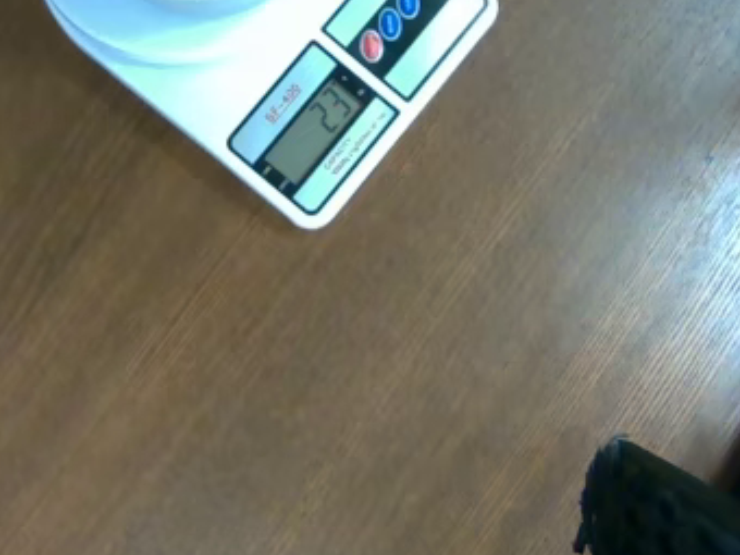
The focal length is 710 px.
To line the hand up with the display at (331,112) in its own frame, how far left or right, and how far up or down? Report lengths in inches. right 1.2 / down 1.2
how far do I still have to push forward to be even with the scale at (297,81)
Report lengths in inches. 10.5
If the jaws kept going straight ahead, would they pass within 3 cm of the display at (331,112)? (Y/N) N
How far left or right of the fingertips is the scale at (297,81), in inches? right 0.6
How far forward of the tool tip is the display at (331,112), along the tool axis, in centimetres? 26.1
